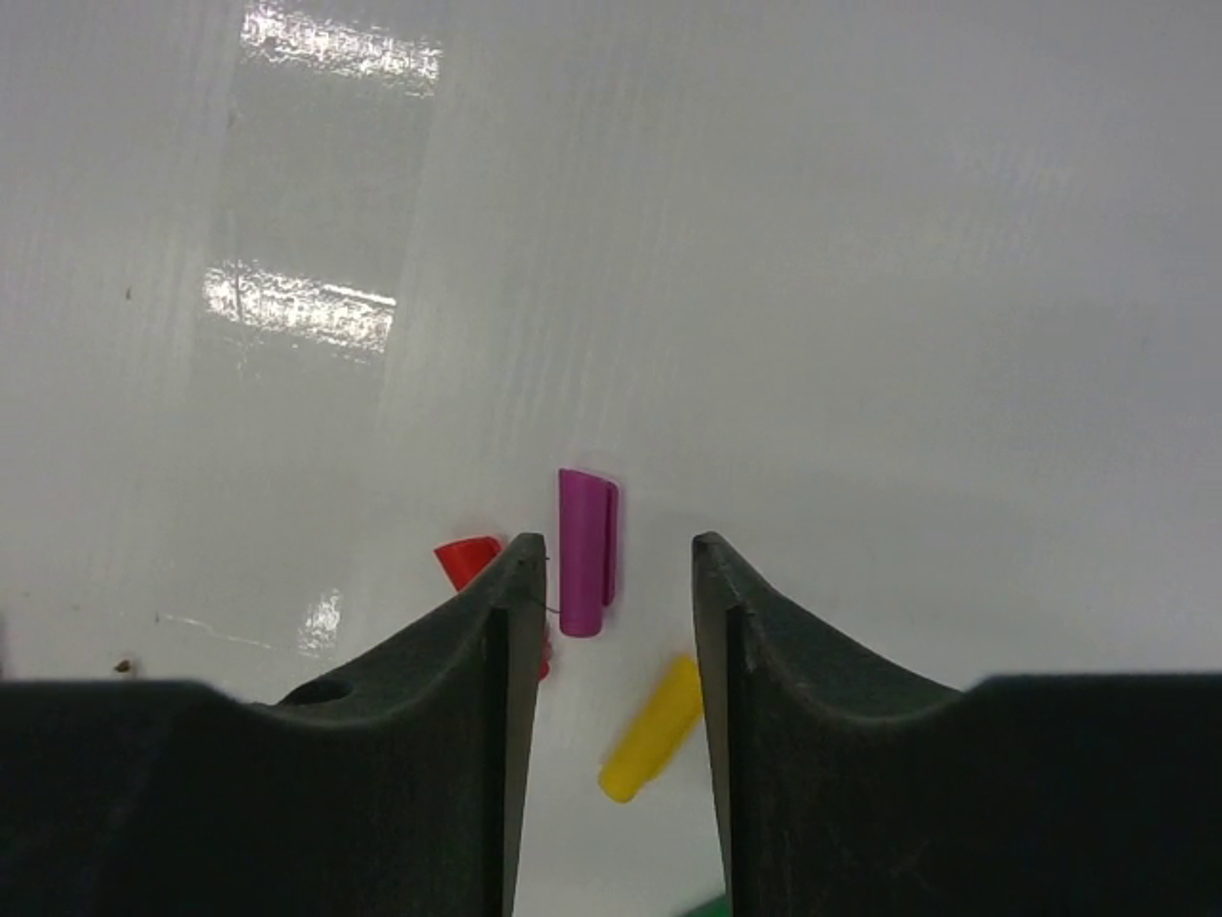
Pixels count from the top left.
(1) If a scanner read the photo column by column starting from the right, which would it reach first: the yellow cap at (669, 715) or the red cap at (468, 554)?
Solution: the yellow cap
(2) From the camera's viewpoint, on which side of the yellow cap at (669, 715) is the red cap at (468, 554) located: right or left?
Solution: left
